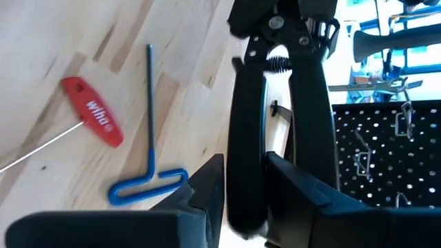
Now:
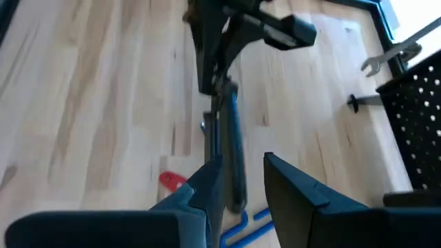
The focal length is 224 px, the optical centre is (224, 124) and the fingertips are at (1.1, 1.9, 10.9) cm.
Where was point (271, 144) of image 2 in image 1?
[204, 108]
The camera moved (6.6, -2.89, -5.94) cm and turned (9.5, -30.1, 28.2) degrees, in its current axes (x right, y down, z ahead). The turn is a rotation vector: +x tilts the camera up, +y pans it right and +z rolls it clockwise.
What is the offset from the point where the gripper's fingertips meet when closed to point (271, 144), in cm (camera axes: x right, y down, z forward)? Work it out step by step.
Same point in image 1: (204, 108)
Lens distortion: small
Without the rotation = (204, 108) rotated by (-9.5, 30.1, -28.2) degrees = (327, 126)
Shift in x = 327 − 271 = 56 px
Pixels from centre = 327 − 224 = 103 px
Depth = (focal length × move right − pixels from centre × move ahead) / shift = (224 × 6.6 − 103 × (-5.94)) / 56 = (1478.4 − (-611.82)) / 56 = 2090.22 / 56 = 37.3 cm
Right of the camera = (x − centre x) × depth / focal length = (271 − 224) × 37.3 / 224 = 7.8 cm
Down from the camera = (y − centre y) × depth / focal length = (144 − 124) × 37.3 / 224 = 3.3 cm
Offset = (right, down, depth) − fingertips = (7.8, 3.3, 37.3) − (1.1, 1.9, 10.9) = (6.7, 1.4, 26.4) cm
Between the fingers? no
